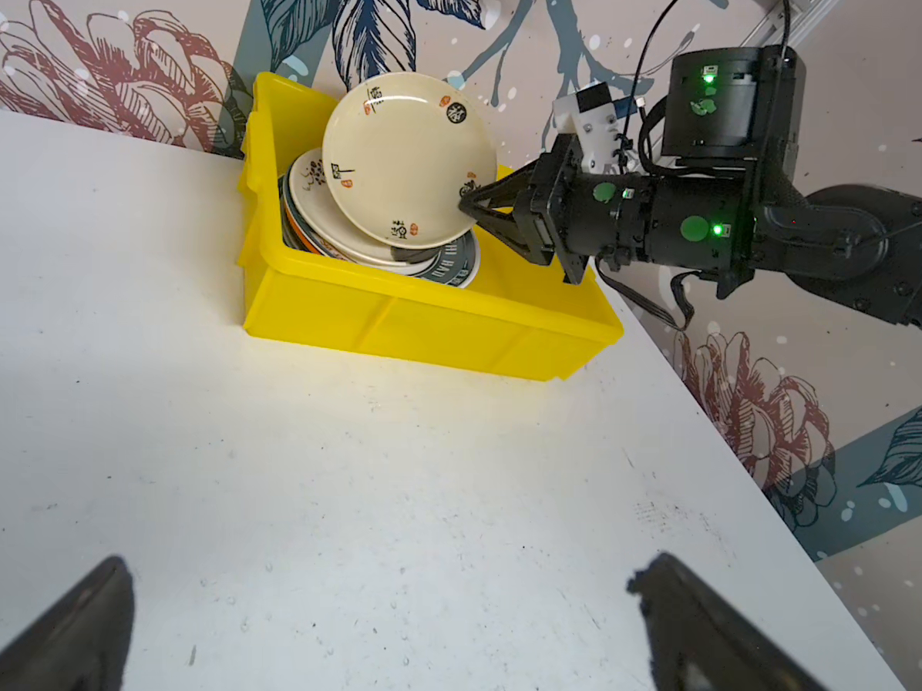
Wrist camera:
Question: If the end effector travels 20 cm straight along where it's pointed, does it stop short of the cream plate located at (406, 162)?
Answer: Yes.

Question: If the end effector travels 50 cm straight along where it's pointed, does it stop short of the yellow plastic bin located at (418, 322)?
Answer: No.

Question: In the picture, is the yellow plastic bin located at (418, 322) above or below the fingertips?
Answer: Above.

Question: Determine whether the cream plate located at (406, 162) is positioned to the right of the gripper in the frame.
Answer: Yes.

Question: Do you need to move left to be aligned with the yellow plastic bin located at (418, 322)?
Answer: No.

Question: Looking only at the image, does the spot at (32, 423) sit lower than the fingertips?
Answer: No.

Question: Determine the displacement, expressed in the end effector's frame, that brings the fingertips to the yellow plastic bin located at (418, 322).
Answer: Right: 2.8 cm, down: 13.5 cm, forward: 31.3 cm.

